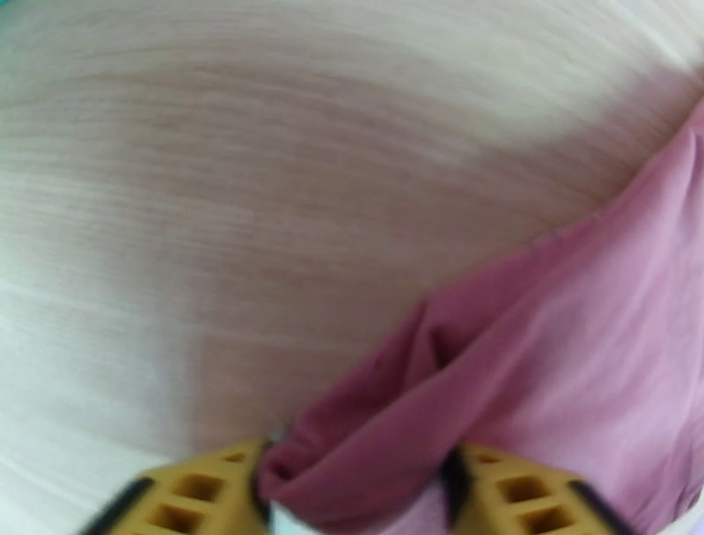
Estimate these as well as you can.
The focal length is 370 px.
| nearest pick (pixel column 551, row 430, pixel column 219, row 112) | Pixel column 219, row 112. |
| pixel column 413, row 467 observed depth | 7.8 cm. |
| d(pixel column 551, row 430, pixel column 516, row 393) | 2.5 cm. |
